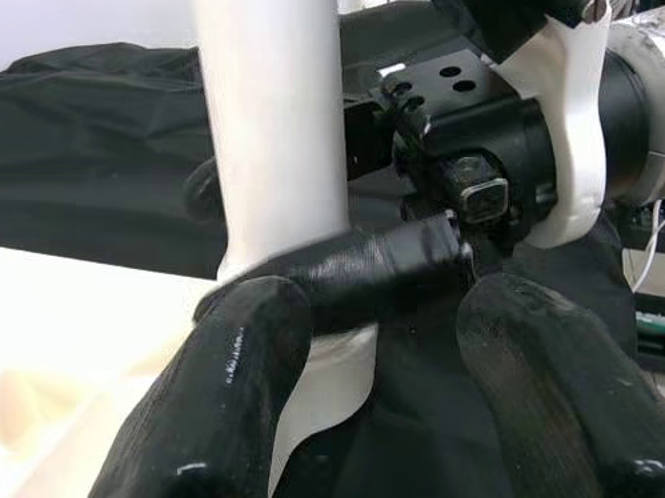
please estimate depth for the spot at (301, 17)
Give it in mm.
~129mm
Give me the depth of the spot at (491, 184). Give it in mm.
~134mm
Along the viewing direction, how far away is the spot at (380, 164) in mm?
~178mm
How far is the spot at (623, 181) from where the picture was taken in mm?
~163mm
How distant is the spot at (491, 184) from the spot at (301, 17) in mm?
~61mm
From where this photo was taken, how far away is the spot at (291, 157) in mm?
~140mm
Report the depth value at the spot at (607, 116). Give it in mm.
~152mm
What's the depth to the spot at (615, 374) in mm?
~62mm
